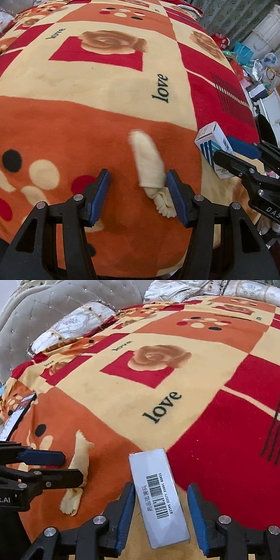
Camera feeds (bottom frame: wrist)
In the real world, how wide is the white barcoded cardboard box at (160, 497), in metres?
around 0.025 metres
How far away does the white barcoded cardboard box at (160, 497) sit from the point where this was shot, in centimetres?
around 10.0 centimetres
